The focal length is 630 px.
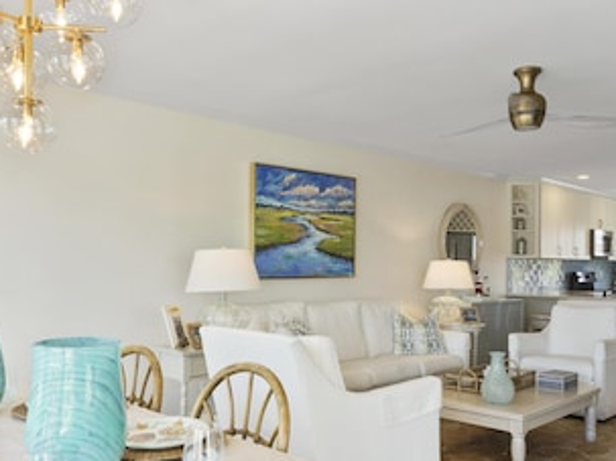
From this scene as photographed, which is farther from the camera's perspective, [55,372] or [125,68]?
[125,68]

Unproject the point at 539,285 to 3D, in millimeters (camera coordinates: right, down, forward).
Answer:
(3118, 745, 8463)

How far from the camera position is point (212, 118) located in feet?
15.6

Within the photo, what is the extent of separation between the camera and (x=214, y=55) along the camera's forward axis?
347 centimetres

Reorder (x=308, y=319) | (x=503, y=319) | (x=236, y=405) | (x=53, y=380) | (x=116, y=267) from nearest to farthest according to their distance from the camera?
(x=53, y=380)
(x=236, y=405)
(x=116, y=267)
(x=308, y=319)
(x=503, y=319)

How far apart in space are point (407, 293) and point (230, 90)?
3122 millimetres

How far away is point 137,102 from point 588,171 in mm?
5217

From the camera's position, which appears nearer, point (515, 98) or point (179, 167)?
point (515, 98)

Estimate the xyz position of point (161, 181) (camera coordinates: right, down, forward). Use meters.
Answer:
(-1.01, -0.33, 4.42)

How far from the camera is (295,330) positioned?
14.9ft

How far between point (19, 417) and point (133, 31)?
1989 millimetres

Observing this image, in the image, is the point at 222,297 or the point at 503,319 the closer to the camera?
the point at 222,297

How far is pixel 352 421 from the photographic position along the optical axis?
2886mm

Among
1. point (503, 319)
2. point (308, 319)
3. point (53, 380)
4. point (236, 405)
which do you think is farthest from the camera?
point (503, 319)

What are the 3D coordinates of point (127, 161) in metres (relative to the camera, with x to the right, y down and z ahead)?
(-1.20, -0.45, 4.23)

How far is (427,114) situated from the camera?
4.70 m

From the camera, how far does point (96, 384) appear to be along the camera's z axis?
51.3 inches

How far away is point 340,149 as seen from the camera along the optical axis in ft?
18.9

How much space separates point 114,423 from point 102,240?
114 inches

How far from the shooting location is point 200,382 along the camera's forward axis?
4.12 m

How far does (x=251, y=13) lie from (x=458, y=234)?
15.4 feet

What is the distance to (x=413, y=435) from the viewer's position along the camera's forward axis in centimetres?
311

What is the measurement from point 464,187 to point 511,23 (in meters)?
4.33
